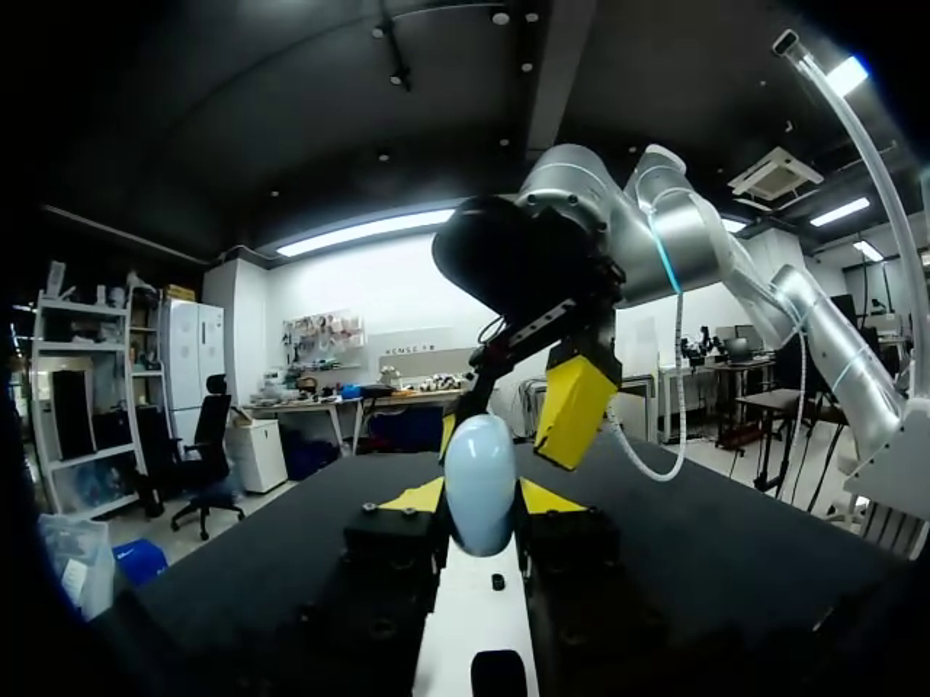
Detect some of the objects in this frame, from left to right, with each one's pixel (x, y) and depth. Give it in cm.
white drawer cabinet: [255, 447], 196.8 cm
white workbench: [439, 397], 259.1 cm
black computer monitor: [738, 350], 204.2 cm

